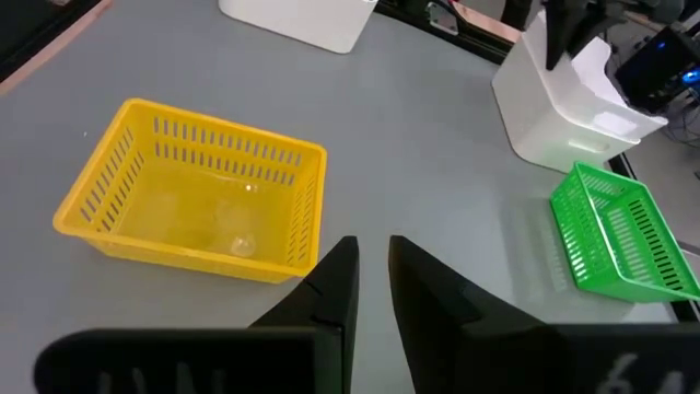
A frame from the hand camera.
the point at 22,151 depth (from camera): 265 mm.
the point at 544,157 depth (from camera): 465 mm.
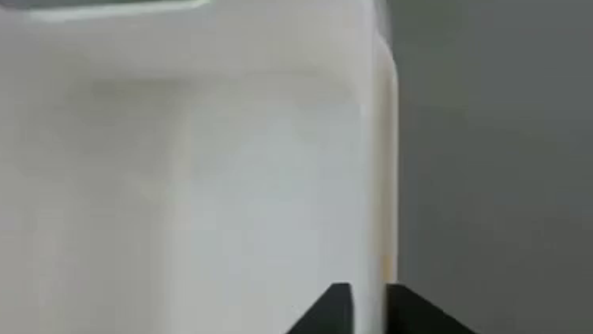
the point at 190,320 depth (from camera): 210 mm.
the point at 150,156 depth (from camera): 224 mm.
